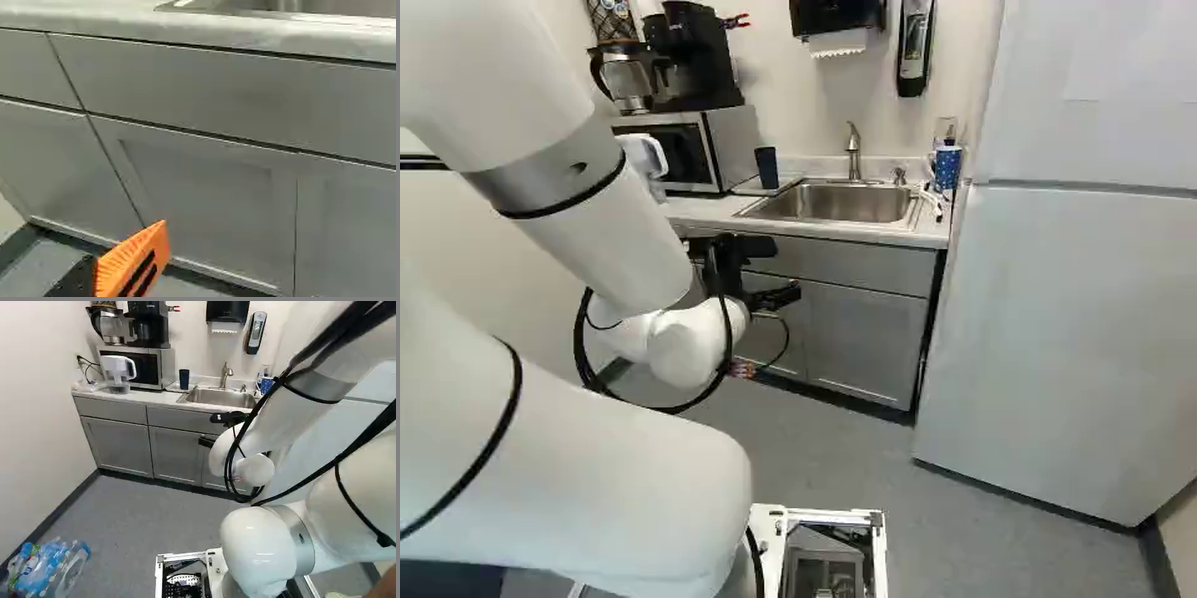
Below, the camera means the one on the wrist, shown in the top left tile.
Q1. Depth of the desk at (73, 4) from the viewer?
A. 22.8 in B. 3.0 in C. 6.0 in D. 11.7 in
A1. A.

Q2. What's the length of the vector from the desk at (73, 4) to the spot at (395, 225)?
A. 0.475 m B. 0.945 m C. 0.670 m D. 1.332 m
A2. C.

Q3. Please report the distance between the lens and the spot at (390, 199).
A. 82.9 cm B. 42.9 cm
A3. B.

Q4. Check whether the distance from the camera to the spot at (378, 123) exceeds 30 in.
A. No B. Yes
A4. A.

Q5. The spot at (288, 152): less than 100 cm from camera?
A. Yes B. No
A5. A.

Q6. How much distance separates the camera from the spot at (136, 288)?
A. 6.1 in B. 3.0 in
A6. A.

